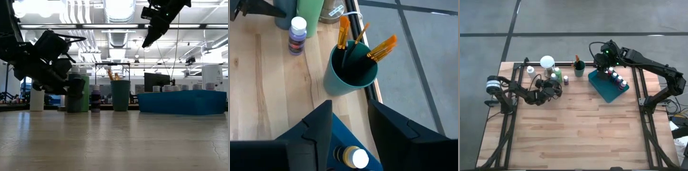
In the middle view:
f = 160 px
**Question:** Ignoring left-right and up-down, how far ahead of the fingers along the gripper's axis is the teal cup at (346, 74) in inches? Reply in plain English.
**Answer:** In the pointing direction, the distance still to close between the jaws and the teal cup at (346, 74) is 8.7 inches.

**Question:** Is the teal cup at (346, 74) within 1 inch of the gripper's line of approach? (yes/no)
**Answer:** No.

